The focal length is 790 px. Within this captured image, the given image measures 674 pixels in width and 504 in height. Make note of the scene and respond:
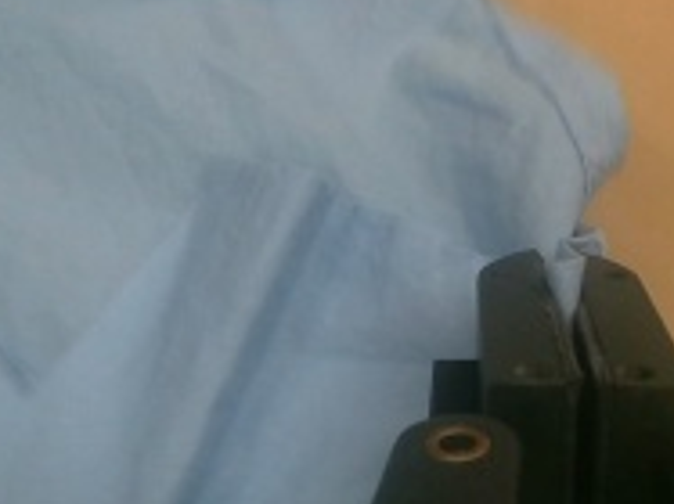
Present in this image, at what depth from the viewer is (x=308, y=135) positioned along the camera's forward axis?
0.166 metres

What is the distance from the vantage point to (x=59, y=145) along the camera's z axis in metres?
0.172

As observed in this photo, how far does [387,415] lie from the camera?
13.1cm

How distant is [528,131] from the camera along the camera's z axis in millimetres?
151

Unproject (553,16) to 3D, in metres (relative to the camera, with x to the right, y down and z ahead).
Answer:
(0.050, -0.055, 0.178)

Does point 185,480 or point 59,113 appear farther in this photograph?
point 59,113

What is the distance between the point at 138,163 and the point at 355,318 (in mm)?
58

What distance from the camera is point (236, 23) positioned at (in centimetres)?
17.9

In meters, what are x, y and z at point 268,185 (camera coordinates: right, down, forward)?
(-0.012, -0.013, 0.157)

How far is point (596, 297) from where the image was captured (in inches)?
3.68

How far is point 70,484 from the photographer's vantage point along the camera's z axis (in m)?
0.128

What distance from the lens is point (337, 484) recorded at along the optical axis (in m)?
0.125

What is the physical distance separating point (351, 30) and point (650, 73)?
2.66 inches

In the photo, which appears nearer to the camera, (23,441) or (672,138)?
(23,441)

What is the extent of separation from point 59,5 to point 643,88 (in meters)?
0.129

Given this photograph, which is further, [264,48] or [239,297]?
[264,48]

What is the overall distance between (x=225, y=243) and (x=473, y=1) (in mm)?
80
